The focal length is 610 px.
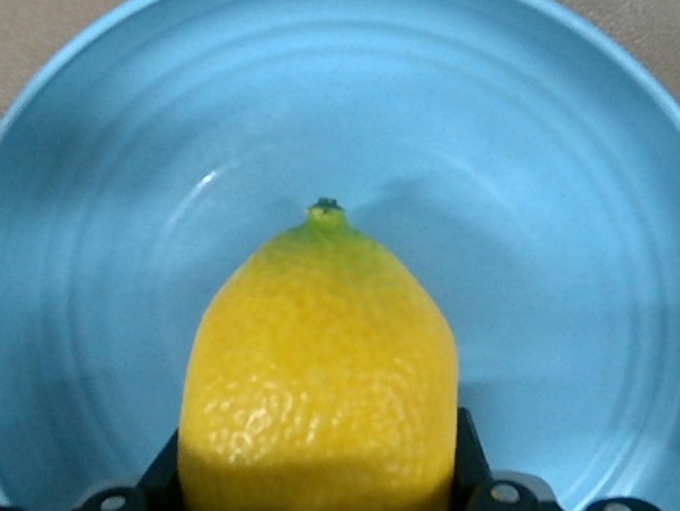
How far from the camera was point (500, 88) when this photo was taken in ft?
0.460

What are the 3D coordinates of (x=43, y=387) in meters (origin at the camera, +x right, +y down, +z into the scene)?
(-0.081, 0.036, 0.172)

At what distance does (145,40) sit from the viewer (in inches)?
5.43

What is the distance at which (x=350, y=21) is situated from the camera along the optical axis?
0.137 metres

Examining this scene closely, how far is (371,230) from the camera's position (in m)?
0.159

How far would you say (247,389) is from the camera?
113 millimetres

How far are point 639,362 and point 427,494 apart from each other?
76 mm

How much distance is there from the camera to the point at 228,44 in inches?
5.61

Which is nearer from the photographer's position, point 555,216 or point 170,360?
point 555,216

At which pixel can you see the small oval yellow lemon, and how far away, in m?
(316, 414), 0.109 m

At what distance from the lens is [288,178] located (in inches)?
6.23

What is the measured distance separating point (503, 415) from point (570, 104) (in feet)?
0.281

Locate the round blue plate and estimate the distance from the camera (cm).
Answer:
(84, 145), 15.2 cm

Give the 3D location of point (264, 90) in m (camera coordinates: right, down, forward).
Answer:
(-0.019, -0.041, 0.149)

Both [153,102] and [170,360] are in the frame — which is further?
[170,360]

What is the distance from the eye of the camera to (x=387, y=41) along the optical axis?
13.9 centimetres

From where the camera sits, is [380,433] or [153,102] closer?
[380,433]

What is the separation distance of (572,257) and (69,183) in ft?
0.424

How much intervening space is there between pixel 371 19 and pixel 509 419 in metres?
0.112
